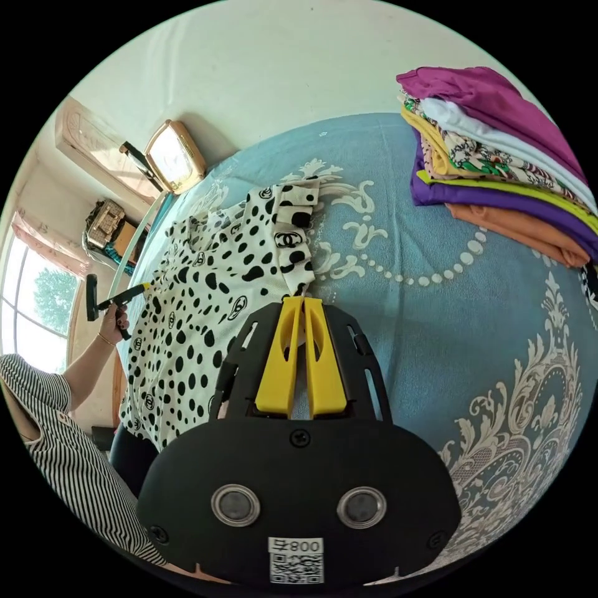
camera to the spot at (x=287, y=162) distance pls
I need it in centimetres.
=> 29.5cm.
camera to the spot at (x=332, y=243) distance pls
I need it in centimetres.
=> 18.8cm.
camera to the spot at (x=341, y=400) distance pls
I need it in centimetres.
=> 6.1cm.
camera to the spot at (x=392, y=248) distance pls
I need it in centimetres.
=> 15.6cm.
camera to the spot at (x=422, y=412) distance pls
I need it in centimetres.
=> 9.9cm.
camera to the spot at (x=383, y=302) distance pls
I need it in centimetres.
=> 14.4cm.
